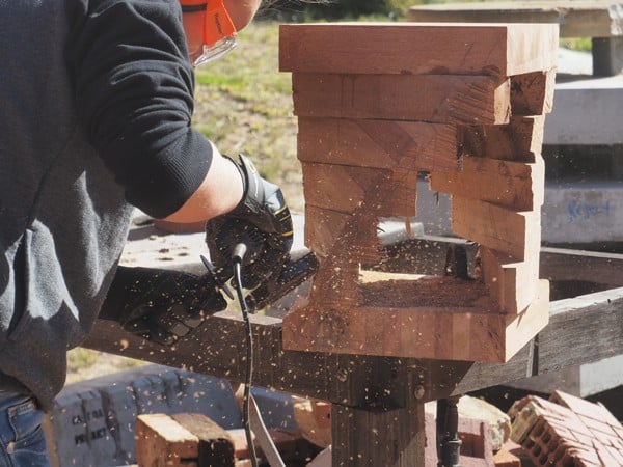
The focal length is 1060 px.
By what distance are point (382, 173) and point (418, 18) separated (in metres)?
4.15

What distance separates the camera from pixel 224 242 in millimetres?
2316

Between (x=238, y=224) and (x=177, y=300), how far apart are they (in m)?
0.25

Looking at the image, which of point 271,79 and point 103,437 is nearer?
point 103,437

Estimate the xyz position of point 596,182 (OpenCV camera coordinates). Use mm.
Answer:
(1273, -229, 4754)

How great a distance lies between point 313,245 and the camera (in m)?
2.25

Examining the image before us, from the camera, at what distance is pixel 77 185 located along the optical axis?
184 centimetres

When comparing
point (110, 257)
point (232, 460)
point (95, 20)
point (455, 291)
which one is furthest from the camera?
point (232, 460)

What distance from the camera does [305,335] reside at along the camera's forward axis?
7.27 feet

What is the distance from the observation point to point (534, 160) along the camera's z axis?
218 cm

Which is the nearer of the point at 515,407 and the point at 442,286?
the point at 442,286

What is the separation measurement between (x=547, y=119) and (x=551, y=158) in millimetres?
228

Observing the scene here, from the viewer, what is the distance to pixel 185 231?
4.52 metres

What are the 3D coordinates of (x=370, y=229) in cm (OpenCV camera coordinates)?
(12, -1, 215)

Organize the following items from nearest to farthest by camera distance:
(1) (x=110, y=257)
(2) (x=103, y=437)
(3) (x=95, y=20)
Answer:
(3) (x=95, y=20), (1) (x=110, y=257), (2) (x=103, y=437)

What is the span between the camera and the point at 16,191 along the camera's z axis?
1776mm

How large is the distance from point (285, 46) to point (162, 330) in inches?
28.9

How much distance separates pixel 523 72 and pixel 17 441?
3.84ft

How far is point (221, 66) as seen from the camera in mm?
10750

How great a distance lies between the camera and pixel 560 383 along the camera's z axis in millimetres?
4066

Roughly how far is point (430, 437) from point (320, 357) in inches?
31.0

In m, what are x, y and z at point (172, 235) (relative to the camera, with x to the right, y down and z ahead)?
(-0.58, 0.01, 4.49)

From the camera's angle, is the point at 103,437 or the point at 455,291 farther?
the point at 103,437
